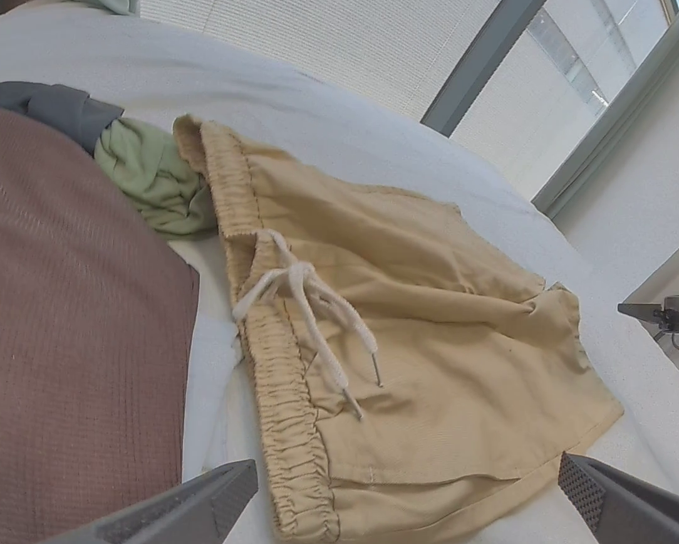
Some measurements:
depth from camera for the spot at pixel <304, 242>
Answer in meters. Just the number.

0.232

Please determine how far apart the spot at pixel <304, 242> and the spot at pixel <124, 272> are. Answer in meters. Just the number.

0.116

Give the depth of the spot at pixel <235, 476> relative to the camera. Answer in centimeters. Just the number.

7.9

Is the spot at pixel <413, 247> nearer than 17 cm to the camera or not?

no

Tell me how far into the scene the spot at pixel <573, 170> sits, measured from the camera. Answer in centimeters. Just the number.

162.1

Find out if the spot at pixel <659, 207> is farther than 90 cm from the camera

yes

